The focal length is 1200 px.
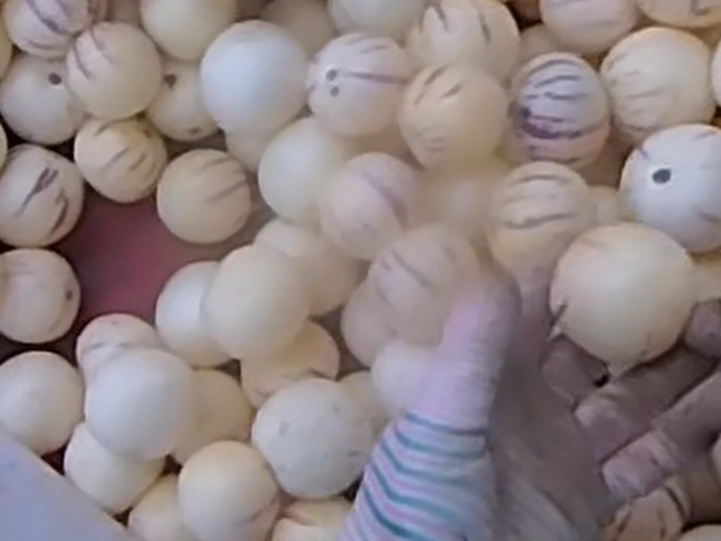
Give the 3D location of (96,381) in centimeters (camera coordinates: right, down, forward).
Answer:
(-12.0, 5.0, 53.7)

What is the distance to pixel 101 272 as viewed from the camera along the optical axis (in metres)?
0.612

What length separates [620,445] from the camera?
433 millimetres

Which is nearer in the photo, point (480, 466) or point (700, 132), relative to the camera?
point (480, 466)

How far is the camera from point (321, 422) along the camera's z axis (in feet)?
1.692

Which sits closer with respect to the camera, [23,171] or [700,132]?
[700,132]

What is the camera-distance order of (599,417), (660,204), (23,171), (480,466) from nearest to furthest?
(480,466), (599,417), (660,204), (23,171)

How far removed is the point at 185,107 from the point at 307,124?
0.070 metres

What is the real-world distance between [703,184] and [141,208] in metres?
0.267

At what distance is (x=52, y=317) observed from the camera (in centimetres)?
58.0

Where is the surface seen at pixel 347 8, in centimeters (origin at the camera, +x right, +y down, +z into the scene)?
(-0.7, -12.0, 56.3)

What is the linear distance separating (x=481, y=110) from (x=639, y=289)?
0.443 feet

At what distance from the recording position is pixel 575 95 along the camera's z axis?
1.743 feet

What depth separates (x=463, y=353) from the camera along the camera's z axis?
385mm

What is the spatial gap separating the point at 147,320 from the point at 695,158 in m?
0.257

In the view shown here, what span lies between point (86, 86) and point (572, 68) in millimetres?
219

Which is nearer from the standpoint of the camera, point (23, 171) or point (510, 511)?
point (510, 511)

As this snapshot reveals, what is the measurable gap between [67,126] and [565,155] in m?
0.240

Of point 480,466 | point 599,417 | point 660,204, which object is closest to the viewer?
point 480,466

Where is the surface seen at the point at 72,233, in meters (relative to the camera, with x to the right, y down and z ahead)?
(-0.146, -0.019, 0.599)

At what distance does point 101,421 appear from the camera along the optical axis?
53.6cm

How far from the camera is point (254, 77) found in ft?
1.807

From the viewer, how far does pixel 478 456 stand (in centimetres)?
38.2
